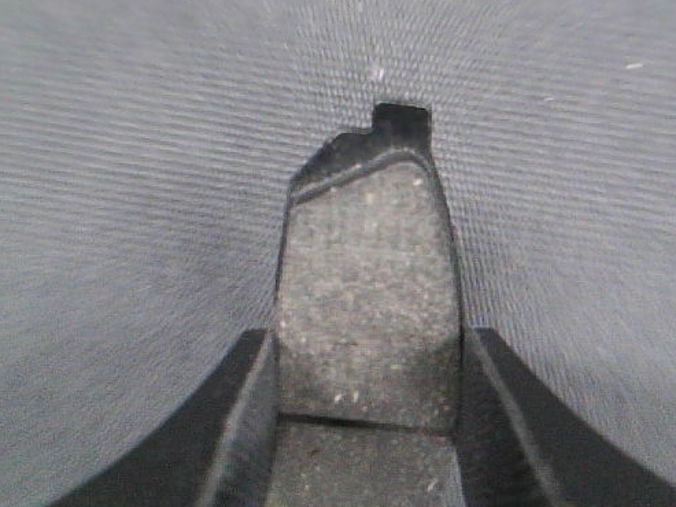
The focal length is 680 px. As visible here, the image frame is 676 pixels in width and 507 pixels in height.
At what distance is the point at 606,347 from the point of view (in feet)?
0.58

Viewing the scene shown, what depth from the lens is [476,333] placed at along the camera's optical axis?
118mm

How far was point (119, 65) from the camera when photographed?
7.13 inches

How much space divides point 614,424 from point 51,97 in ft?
0.57

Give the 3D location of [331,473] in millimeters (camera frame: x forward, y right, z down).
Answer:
(122, -1, 38)

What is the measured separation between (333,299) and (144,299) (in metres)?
0.08

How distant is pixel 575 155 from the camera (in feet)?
0.57

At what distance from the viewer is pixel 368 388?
118mm

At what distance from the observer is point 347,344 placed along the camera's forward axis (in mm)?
118

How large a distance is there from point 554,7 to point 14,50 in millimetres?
144

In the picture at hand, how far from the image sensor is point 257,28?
0.18 m

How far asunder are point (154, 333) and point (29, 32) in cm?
8.7

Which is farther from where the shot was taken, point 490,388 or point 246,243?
point 246,243

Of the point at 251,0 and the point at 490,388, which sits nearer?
the point at 490,388

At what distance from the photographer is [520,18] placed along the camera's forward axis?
0.566ft

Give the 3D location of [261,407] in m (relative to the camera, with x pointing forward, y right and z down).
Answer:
(0.105, -0.012, 0.023)

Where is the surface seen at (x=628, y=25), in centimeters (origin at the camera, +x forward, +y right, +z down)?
(17.1, 7.6, -5.9)

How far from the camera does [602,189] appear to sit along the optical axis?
0.17m

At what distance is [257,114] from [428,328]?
88mm
